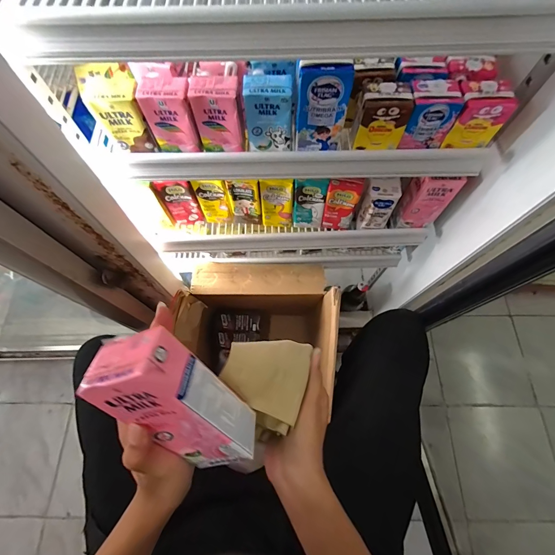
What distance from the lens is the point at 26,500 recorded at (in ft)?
3.132

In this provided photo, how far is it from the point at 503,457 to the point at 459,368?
0.344 m

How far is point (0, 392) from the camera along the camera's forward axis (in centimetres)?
112.4

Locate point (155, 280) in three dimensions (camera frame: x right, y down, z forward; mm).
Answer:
(-228, 6, 573)

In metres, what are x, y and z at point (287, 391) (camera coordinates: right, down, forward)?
(0.009, 0.103, 0.280)

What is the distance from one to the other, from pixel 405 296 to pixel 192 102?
1.885 ft

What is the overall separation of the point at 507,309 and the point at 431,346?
0.343 metres

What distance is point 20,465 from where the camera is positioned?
39.80 inches

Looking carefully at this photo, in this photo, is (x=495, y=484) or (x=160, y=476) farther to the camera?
(x=495, y=484)

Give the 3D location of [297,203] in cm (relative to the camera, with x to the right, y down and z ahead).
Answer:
(3.2, -12.0, 49.9)

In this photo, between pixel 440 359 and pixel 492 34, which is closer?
pixel 492 34

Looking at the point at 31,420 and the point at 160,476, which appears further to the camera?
the point at 31,420

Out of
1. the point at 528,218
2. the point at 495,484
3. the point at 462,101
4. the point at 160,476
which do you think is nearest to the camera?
the point at 160,476

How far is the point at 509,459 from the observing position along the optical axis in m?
1.068

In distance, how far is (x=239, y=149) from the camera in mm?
373

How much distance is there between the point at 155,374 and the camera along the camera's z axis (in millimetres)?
185

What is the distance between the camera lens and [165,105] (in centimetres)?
31.7

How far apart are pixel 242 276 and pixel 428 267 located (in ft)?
1.186

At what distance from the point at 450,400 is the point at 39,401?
1413mm

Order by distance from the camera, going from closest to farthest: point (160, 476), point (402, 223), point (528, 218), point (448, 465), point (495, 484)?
point (160, 476), point (528, 218), point (402, 223), point (448, 465), point (495, 484)

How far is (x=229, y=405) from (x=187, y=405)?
0.046m

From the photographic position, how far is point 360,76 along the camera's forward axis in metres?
0.340

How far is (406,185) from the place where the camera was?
494mm
